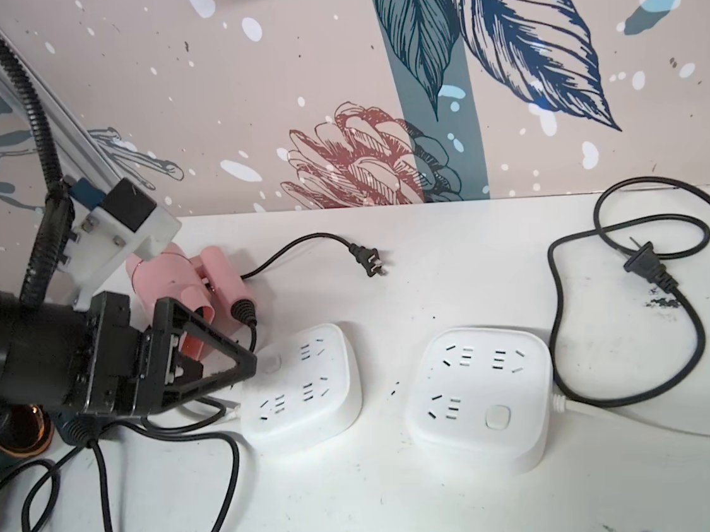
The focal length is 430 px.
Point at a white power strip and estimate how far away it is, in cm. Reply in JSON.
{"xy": [300, 406], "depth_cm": 33.8}
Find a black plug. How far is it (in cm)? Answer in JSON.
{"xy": [644, 264], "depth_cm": 35.0}
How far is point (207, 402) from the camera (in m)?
0.405
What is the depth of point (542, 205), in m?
0.457
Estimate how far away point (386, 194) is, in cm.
57.2
